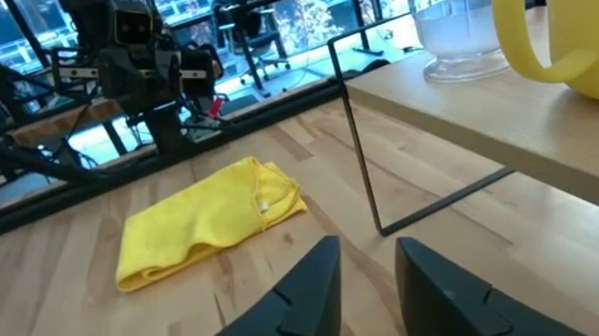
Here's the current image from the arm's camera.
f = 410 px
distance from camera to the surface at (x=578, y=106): 16.8 cm.
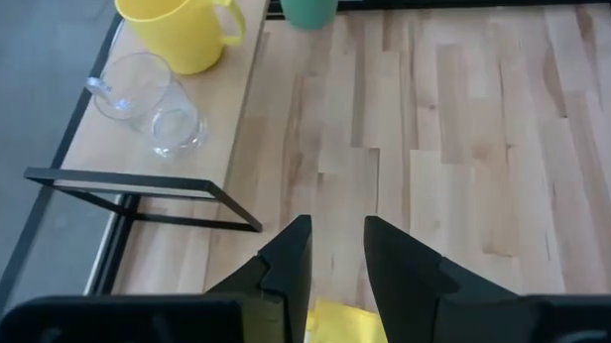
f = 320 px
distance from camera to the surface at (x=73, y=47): 200.8 cm.
